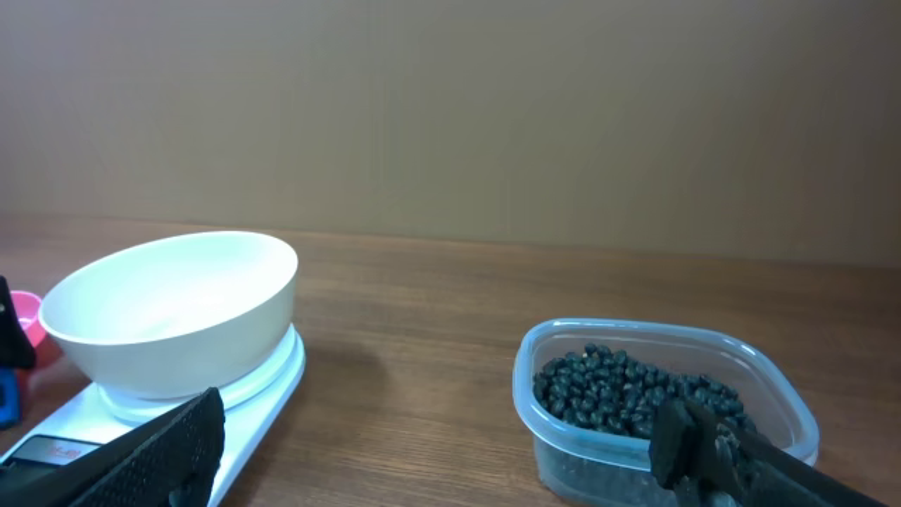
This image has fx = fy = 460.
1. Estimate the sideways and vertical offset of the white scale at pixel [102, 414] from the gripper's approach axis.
It's 24.2 centimetres to the left and 16.4 centimetres down in the gripper's frame.
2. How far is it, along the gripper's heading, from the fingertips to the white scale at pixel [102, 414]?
It's 16.7 centimetres.
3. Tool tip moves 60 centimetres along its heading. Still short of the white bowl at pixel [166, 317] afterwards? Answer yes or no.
No
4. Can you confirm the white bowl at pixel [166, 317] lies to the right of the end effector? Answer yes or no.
No
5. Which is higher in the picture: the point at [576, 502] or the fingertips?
In the picture, the fingertips appear higher than the point at [576, 502].
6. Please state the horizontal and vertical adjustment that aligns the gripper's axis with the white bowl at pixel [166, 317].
The alignment correction needed for the white bowl at pixel [166, 317] in the end effector's frame is 24.0 centimetres to the left and 14.0 centimetres down.
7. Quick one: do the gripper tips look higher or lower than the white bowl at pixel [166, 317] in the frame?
In the frame, the gripper tips appear lower than the white bowl at pixel [166, 317].
